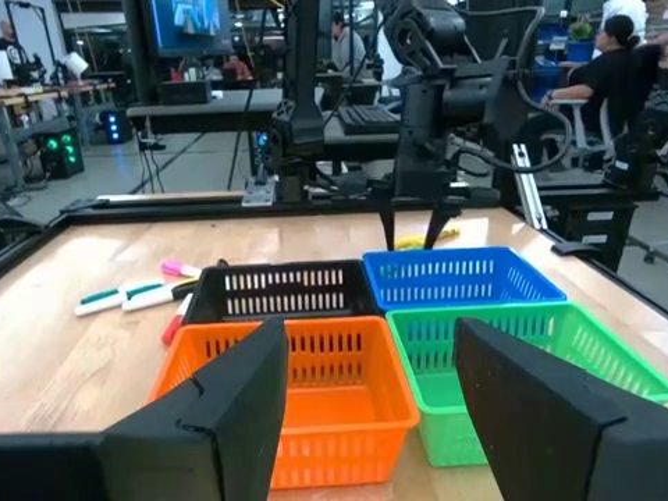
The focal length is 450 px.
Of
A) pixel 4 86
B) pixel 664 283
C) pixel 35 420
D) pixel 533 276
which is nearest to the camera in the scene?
pixel 35 420

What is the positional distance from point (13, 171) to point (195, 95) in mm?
3139

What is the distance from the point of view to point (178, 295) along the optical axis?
48.9 cm

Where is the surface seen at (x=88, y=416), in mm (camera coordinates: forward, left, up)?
(325, 181, -123)

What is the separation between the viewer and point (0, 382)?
0.362m

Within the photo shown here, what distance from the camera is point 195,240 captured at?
2.138 ft

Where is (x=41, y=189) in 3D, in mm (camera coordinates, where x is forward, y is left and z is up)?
(3355, 2223, 460)

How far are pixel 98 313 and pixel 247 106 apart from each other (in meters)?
0.734

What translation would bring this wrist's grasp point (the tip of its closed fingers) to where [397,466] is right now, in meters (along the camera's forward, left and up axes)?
(0.171, -0.032, -0.115)

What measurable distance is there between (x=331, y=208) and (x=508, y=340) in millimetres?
677

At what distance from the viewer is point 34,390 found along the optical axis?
351mm

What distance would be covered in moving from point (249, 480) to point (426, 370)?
0.304m

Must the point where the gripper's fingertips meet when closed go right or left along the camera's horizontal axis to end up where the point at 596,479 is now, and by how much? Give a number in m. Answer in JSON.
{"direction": "right", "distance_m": 0.026}

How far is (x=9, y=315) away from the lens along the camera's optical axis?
0.457m

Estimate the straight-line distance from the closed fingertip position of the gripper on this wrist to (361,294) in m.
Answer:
0.304

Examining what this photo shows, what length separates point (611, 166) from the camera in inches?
33.14

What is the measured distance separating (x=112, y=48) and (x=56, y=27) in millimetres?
453

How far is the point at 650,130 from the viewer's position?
0.754 m

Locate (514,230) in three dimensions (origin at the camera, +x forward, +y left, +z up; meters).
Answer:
(0.682, -0.271, 0.030)

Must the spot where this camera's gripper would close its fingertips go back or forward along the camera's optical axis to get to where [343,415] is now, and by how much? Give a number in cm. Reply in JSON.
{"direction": "forward", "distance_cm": 21.5}

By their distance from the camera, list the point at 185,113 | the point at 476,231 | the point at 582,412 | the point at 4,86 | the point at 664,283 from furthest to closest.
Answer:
the point at 4,86
the point at 664,283
the point at 185,113
the point at 476,231
the point at 582,412

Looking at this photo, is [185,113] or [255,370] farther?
[185,113]

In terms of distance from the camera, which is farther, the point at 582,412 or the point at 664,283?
the point at 664,283

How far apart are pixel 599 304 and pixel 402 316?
24.7 cm

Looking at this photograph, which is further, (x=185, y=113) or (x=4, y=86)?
(x=4, y=86)

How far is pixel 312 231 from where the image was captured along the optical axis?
0.680 metres

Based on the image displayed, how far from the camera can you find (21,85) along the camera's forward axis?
3448 mm
